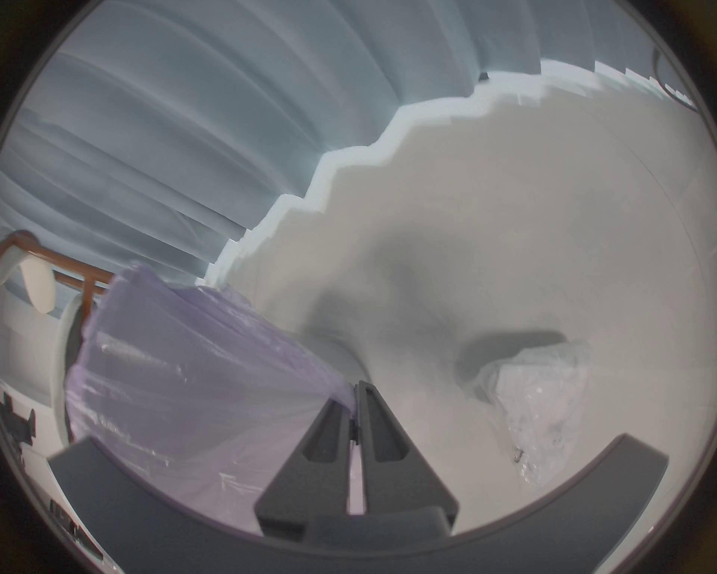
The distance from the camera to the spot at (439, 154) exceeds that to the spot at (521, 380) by 6.7 in.
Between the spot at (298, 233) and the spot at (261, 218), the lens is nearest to the spot at (298, 233).
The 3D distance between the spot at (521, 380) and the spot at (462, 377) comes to 3.1 in.
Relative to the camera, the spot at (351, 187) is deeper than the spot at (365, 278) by 3.3 in.
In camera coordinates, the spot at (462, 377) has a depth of 6.7 in.
